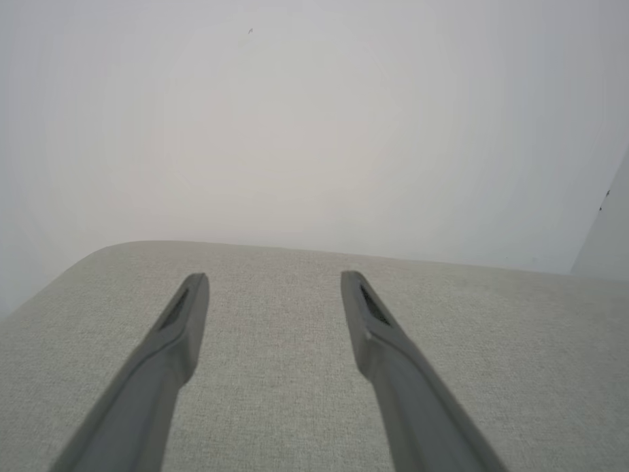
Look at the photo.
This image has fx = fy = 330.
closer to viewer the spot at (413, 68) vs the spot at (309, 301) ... the spot at (309, 301)
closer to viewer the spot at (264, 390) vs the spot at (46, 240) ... the spot at (264, 390)
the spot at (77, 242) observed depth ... 70.9cm
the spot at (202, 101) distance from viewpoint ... 62.6cm
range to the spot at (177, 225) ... 71.3cm
